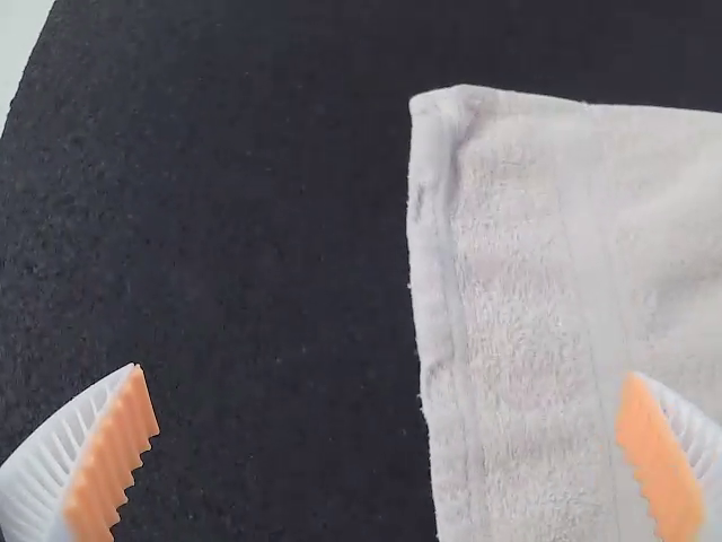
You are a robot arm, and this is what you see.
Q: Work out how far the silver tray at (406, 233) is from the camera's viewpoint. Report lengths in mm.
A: not found
